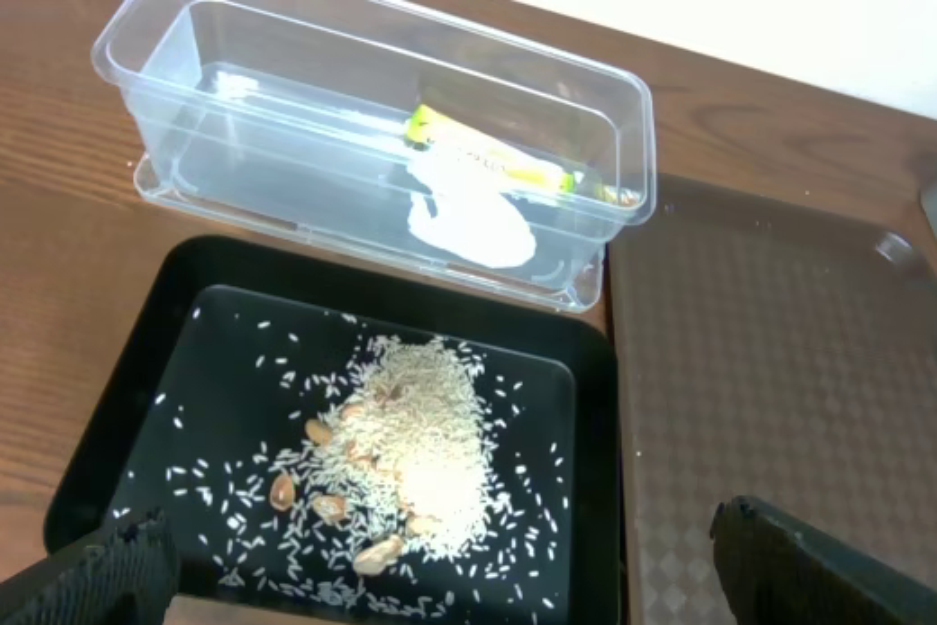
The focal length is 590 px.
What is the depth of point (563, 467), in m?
0.36
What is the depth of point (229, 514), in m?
0.31
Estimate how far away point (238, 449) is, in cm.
32.3
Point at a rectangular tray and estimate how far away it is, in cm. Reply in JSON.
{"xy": [806, 398], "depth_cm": 42.0}
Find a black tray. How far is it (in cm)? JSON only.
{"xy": [233, 285], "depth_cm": 36.7}
